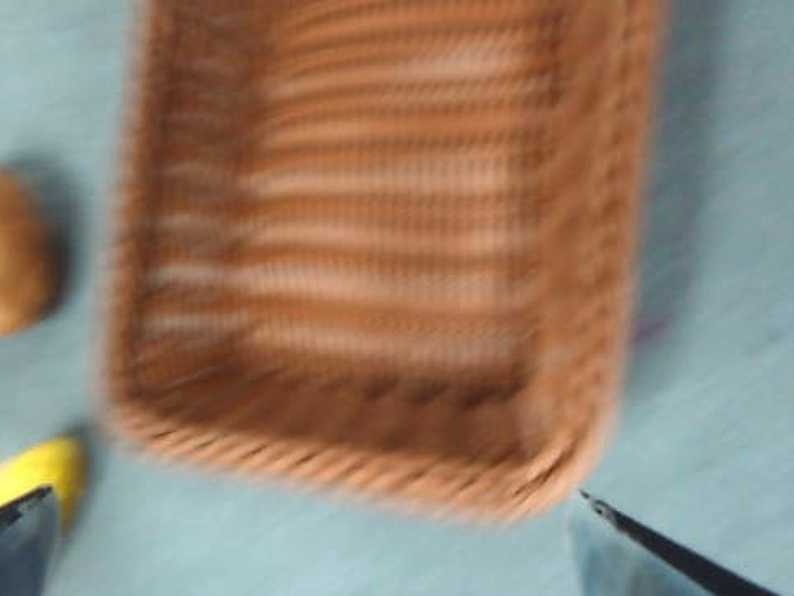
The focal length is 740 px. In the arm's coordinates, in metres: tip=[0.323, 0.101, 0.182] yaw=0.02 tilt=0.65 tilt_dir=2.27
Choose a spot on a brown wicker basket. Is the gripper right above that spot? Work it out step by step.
Brown wicker basket: pixel (372, 259)
Spot straight below the gripper: (479, 485)
Error right in the picture ≈ -0.052 m
Error up in the picture ≈ 0.090 m
Picture right, in the arm's axes = (cos(yaw), sin(yaw)) = (cos(0.02), sin(0.02)) = (1.000, 0.020)
Picture up, in the arm's axes = (-sin(yaw), cos(yaw)) = (-0.020, 1.000)
Move = error right × picture right + error up × picture up = -0.052 × (1.000, 0.020) + 0.090 × (-0.020, 1.000) = (-0.054, 0.089) m
New position = tip + move = (0.323, 0.101) + (-0.054, 0.089) = (0.269, 0.190) m
Length of the move = √((-0.054)² + 0.089²) = 0.104 m
Lined up (within 0.02 m)? 0.104 ≥ 0.02, so no
